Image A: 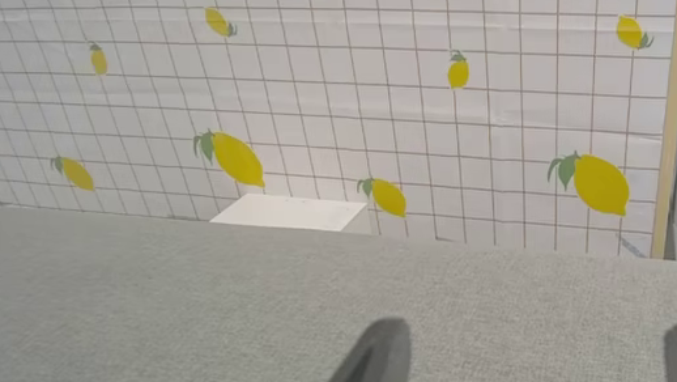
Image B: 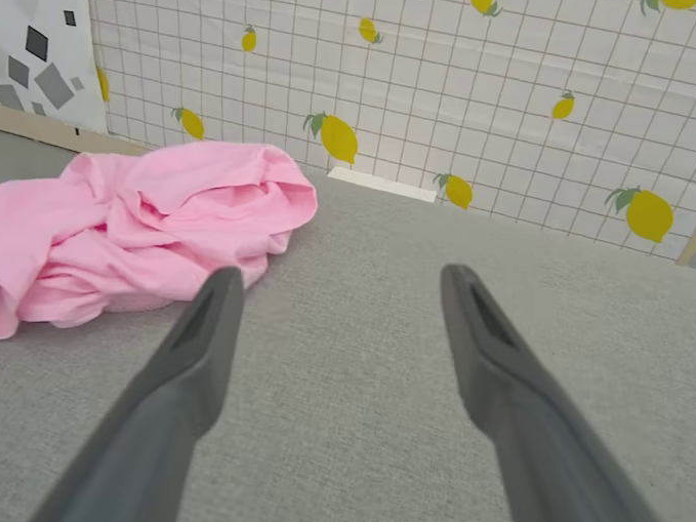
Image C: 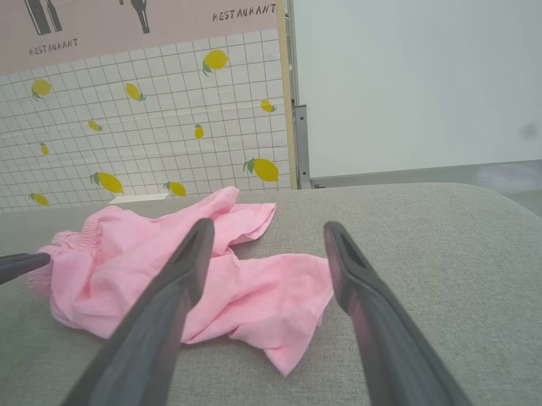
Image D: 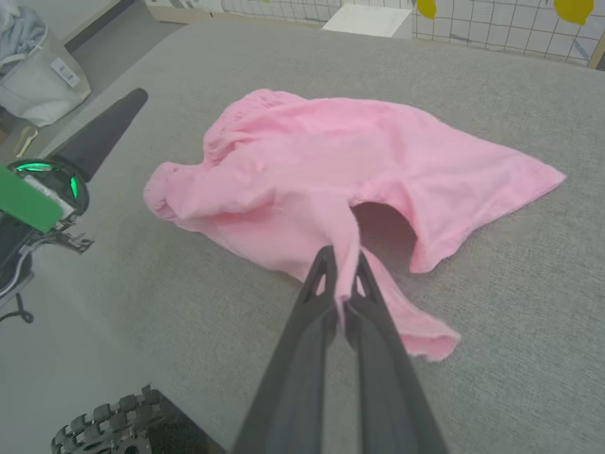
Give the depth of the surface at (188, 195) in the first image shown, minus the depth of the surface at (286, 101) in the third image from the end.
24.1cm
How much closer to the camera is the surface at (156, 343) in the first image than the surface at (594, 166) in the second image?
49.5cm
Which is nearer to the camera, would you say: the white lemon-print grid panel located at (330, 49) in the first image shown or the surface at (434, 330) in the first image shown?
The surface at (434, 330) in the first image shown
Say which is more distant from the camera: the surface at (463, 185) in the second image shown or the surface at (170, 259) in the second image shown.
The surface at (463, 185) in the second image shown
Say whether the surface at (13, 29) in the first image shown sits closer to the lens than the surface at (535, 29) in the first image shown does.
No
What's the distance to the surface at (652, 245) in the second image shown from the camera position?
92.1cm
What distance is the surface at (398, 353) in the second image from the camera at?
30.2cm
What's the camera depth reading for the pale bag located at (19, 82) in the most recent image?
121.8cm
